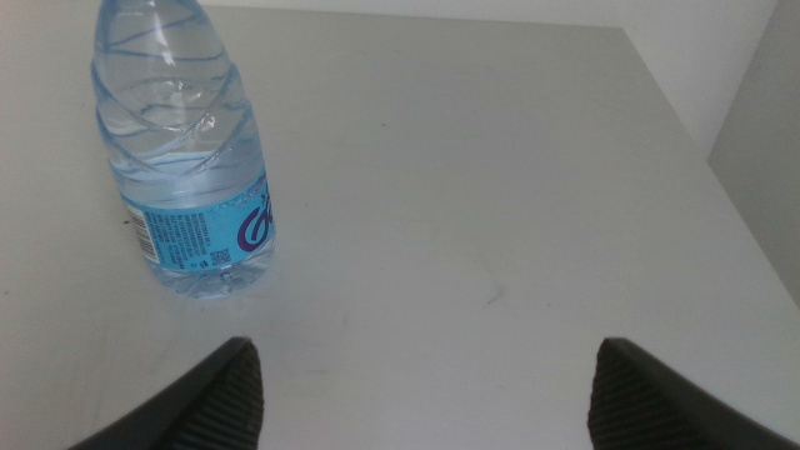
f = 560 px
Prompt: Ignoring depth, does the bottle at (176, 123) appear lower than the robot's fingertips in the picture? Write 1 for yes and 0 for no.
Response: 0.

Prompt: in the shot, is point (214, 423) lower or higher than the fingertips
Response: Point (214, 423) is lower in the shot.

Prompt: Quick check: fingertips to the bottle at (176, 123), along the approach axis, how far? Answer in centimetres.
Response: Around 12.0 cm forward.

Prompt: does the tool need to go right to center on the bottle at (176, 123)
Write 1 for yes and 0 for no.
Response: 0

